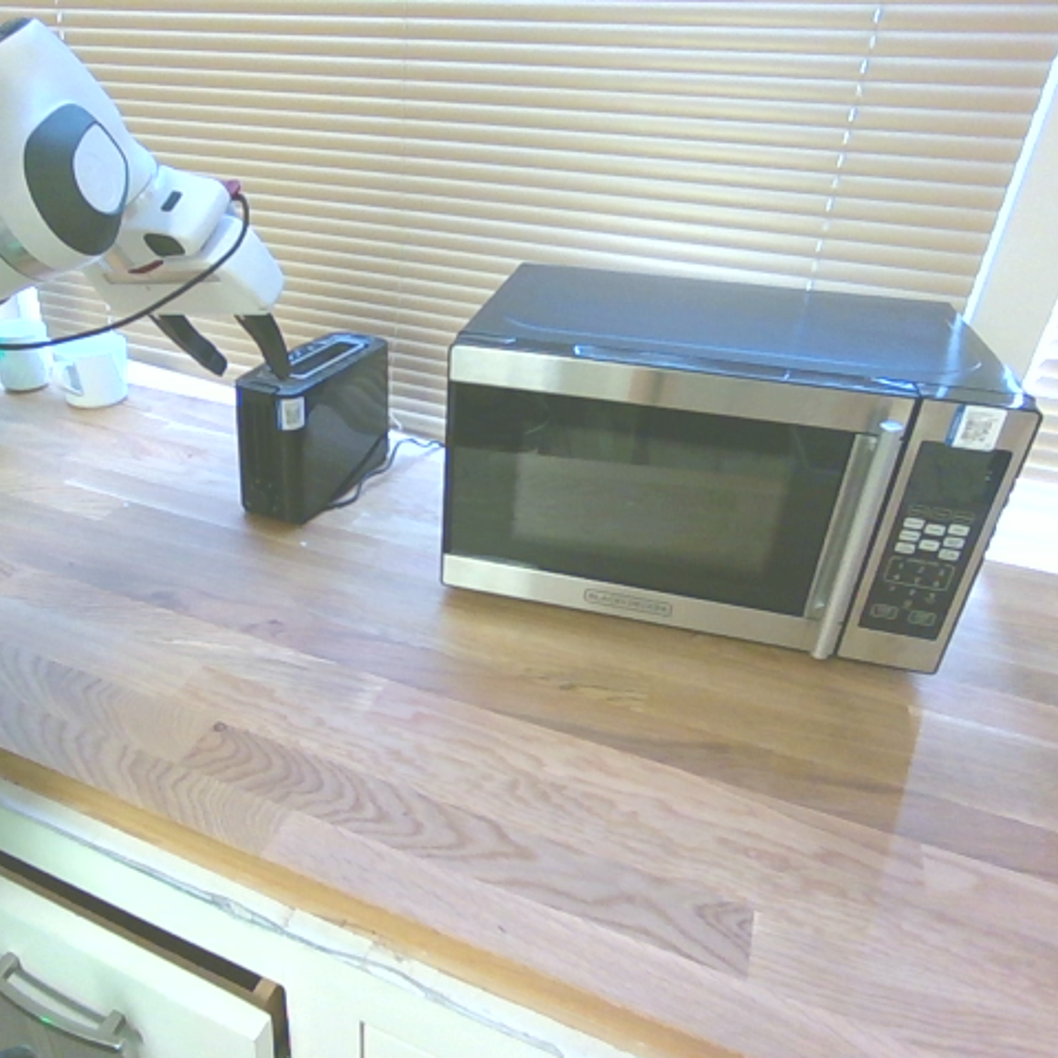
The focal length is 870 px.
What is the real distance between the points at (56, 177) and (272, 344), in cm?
26.3
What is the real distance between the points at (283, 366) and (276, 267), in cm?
11.6
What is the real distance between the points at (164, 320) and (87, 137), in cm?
24.9
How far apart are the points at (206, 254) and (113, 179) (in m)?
0.10
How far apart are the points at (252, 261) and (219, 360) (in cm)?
18.8
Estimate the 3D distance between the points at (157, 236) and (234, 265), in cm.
6.0
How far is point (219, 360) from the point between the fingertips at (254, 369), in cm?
4.1
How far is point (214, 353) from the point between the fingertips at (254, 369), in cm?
4.4
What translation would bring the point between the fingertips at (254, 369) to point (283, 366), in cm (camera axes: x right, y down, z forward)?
3.3, 0.5, -3.9
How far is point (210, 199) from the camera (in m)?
0.66
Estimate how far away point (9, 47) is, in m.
0.56
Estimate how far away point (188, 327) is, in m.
0.82
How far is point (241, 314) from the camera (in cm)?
75.0
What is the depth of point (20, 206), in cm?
54.8
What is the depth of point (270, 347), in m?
0.78
